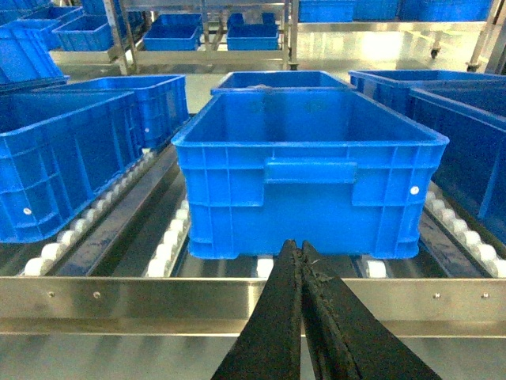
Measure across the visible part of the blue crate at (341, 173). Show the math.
Actual size ~ 29.1 cm
Edge pixels: (184, 174), (432, 173)
Size in pixels = sqrt((432 - 184)**2 + (174 - 173)**2) = 248 px
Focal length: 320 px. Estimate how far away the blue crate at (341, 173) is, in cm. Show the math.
Depth = focal length * actual size / size in pixels = 320 * 29.1 / 248 = 37.5 cm
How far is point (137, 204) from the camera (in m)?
0.558
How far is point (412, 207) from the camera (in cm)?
39.2
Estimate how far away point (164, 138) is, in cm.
94.8
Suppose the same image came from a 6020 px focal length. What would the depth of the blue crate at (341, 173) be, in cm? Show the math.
Depth = focal length * actual size / size in pixels = 6020 * 29.1 / 248 = 706.4 cm
